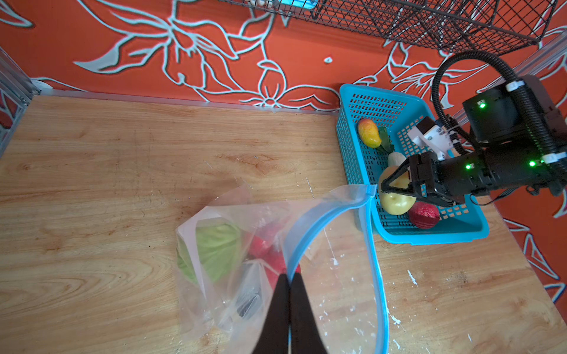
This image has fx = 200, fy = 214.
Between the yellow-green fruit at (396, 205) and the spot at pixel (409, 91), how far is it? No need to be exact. The yellow-green fruit at (396, 205) lies at a distance from the spot at pixel (409, 91) of about 378 millimetres.
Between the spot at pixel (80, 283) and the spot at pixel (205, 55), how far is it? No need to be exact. The spot at pixel (80, 283) lies at a distance from the spot at pixel (205, 55) of about 423 millimetres.
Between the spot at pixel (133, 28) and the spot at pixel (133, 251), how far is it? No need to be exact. The spot at pixel (133, 28) lies at a distance from the spot at pixel (133, 251) of about 368 millimetres.
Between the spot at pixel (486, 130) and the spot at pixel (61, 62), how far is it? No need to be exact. The spot at pixel (486, 130) lies at a distance from the spot at pixel (61, 62) of about 738 millimetres.
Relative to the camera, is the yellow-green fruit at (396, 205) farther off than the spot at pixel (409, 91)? no
